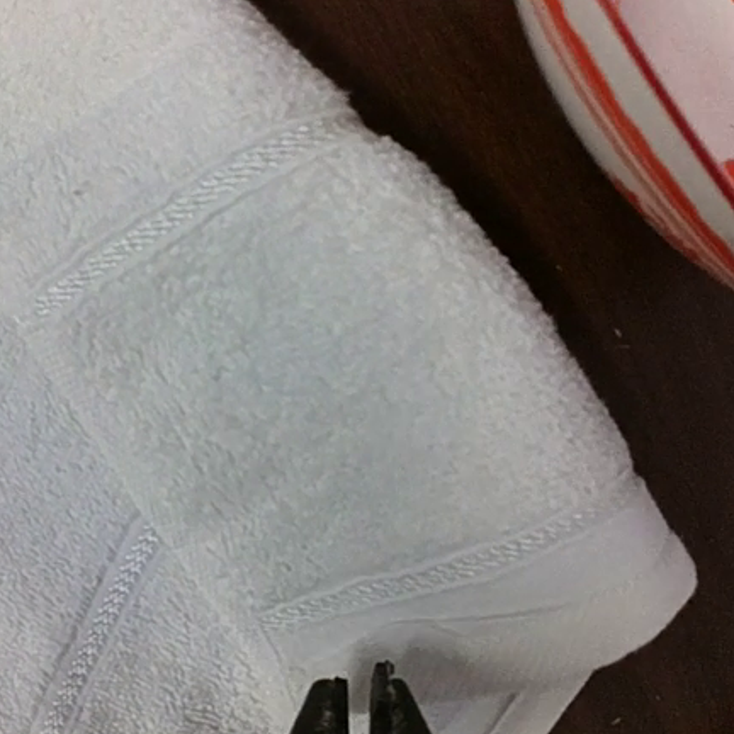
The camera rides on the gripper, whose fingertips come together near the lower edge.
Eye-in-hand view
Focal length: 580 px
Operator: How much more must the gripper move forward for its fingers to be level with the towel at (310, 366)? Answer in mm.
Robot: The towel at (310, 366) lies ahead of the gripper tips, along the gripper axis, by 21 millimetres.
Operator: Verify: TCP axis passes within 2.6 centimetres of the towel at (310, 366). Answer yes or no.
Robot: No.
